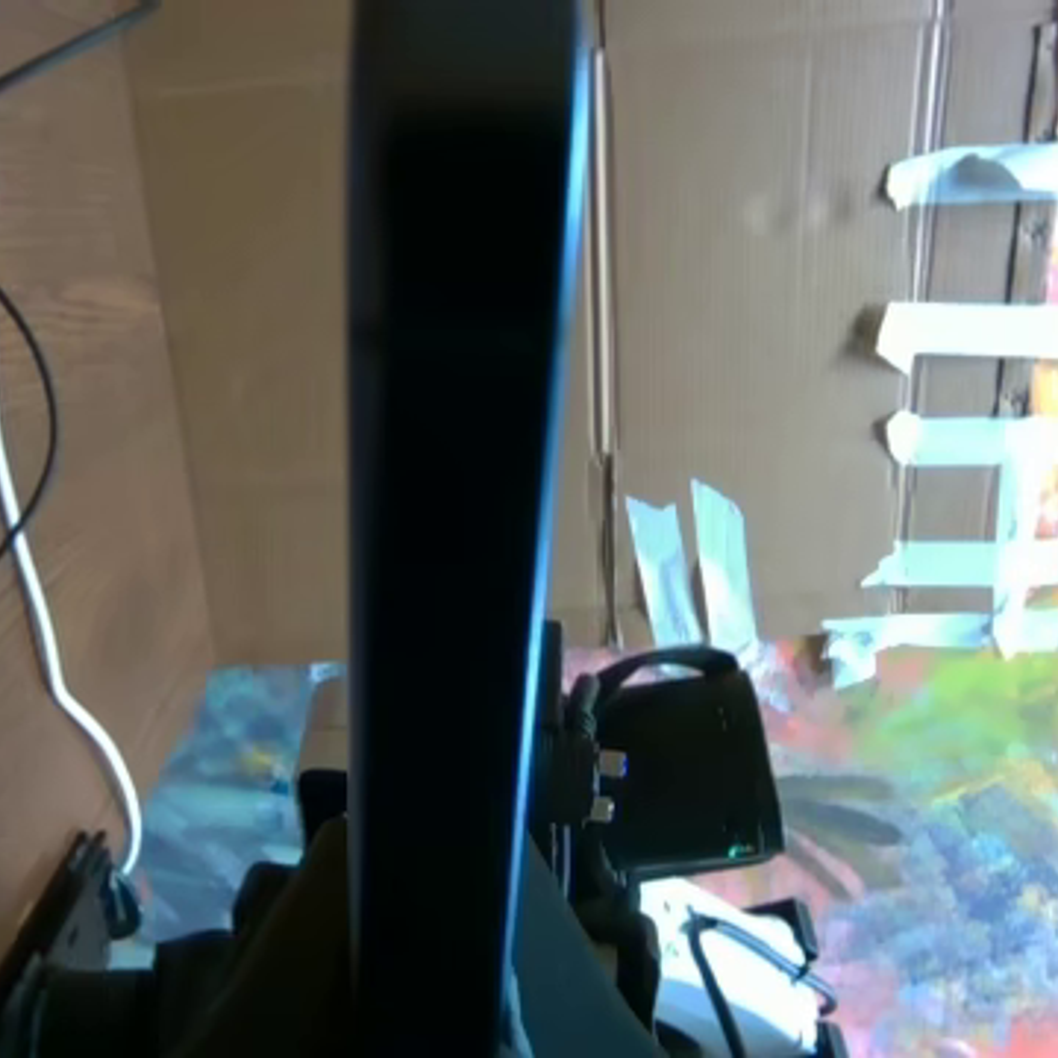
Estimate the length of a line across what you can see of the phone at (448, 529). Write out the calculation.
Actual span: about 1.0 cm
Endpoints: (351, 529), (548, 529)
Span in the image = 548 - 351 = 197 px
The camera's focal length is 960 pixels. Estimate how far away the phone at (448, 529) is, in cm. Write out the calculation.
Depth = focal length * actual span / span in the image = 960 * 1.0 / 197 = 4.9 cm
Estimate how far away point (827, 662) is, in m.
1.054
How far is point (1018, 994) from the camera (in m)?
1.187
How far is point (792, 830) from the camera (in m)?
1.128
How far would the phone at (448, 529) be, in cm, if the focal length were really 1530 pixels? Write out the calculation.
Depth = focal length * actual span / span in the image = 1530 * 1.0 / 197 = 7.8 cm
